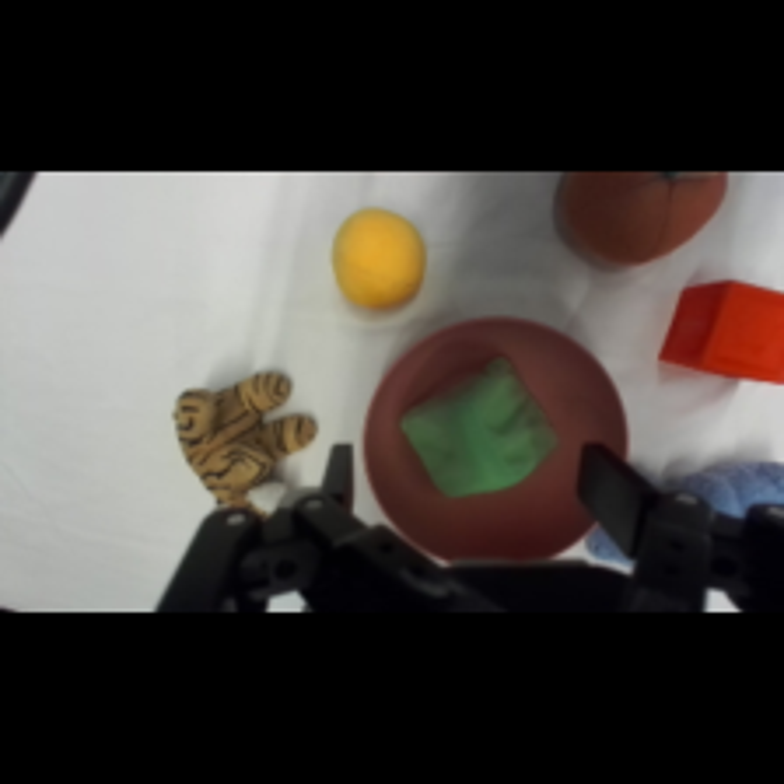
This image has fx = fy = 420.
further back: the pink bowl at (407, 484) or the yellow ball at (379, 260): the pink bowl
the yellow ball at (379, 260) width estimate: 6cm
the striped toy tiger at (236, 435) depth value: 32cm
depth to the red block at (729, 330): 28cm
